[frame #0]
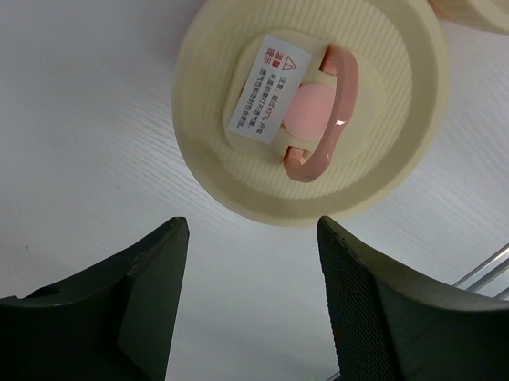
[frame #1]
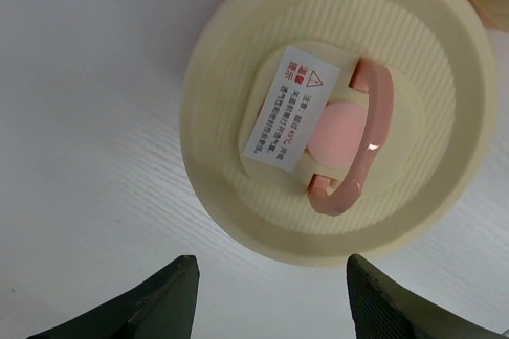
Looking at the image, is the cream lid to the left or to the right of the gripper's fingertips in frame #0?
right
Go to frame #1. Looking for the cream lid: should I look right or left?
right
